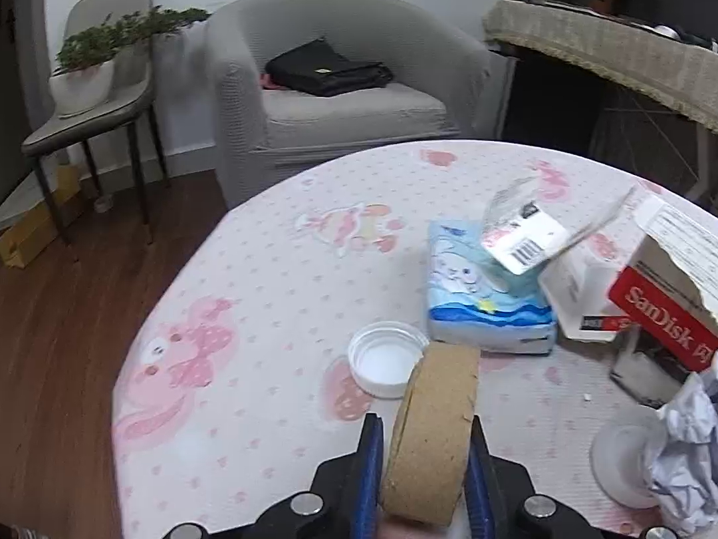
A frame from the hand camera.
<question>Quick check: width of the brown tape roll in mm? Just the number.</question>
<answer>20</answer>
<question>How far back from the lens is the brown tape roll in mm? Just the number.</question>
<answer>102</answer>
